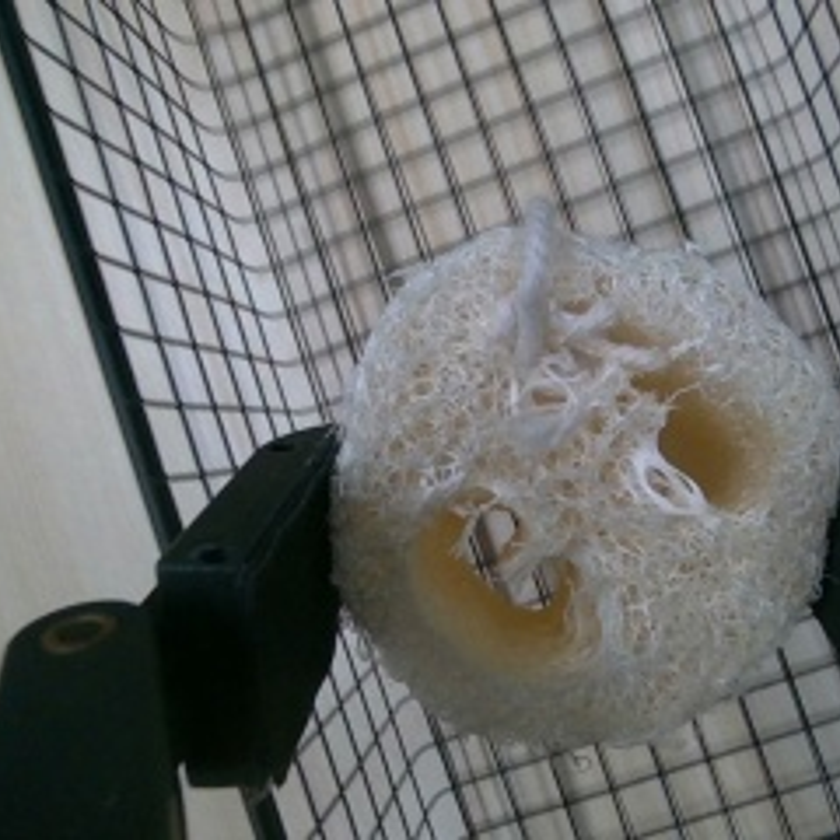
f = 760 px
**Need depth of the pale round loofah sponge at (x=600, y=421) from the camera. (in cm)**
8 cm

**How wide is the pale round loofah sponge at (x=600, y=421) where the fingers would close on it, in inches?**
2 in

